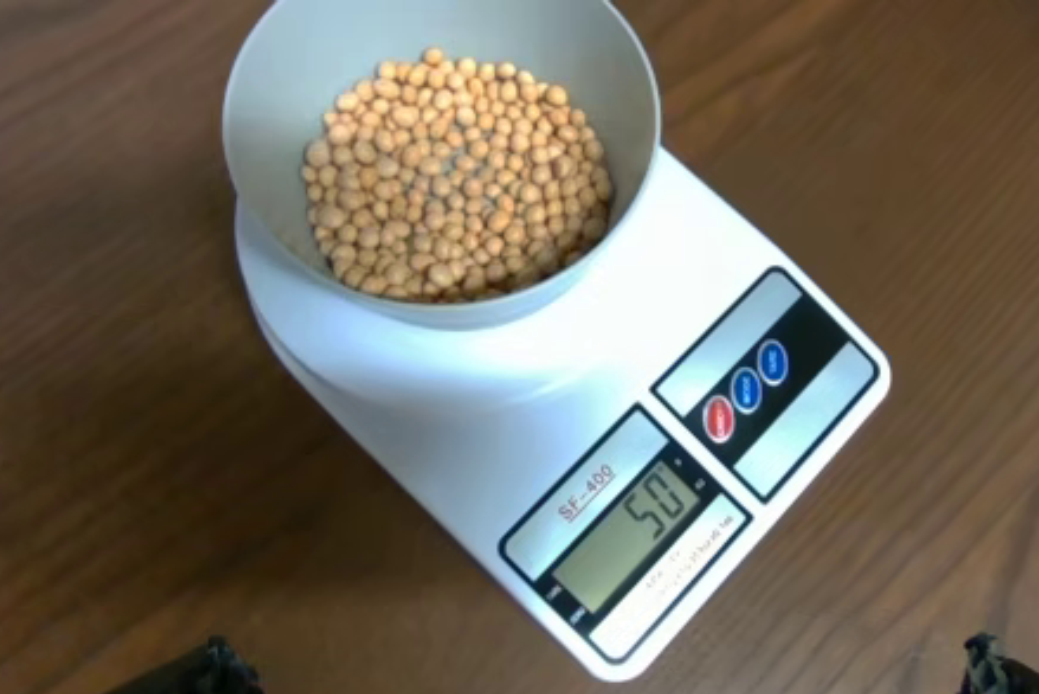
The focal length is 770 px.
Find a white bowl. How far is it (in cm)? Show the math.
Position in the image: (315, 46)
Endpoints: (228, 164), (649, 164)
Apparent span = 649 - 228 = 421 px
Actual span ≈ 11.5 cm
Distance from the camera = focal length · actual span / apparent span = 770 · 11.5 / 421 = 21.0 cm
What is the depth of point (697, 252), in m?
0.276
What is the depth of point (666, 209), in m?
0.279
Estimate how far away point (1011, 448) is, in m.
0.290
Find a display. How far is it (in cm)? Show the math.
Position in the image: (652, 510)
Endpoints: (571, 592), (681, 481)
Apparent span = √((681 - 571)² + (592 - 481)²) = 156 px
Actual span ≈ 5.1 cm
Distance from the camera = focal length · actual span / apparent span = 770 · 5.1 / 156 = 25.2 cm
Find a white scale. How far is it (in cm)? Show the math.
Position in the image: (611, 429)
Endpoints: (399, 482), (698, 182)
Apparent span = √((698 - 399)² + (482 - 182)²) = 424 px
Actual span ≈ 15.1 cm
Distance from the camera = focal length · actual span / apparent span = 770 · 15.1 / 424 = 27.4 cm
